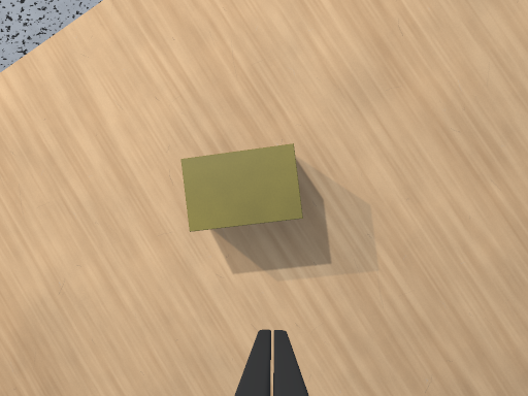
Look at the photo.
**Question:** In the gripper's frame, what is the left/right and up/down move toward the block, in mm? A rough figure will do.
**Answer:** Left: 19mm; up: 49mm.

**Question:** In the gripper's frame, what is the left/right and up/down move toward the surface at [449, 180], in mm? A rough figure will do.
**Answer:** Right: 122mm; up: 50mm.

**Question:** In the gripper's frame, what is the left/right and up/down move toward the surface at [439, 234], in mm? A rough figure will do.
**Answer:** Right: 116mm; up: 13mm.

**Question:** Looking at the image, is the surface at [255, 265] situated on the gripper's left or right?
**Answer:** Left.

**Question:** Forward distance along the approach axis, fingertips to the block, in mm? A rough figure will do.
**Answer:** About 73mm.

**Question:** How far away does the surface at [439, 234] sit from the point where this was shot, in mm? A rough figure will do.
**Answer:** About 224mm.

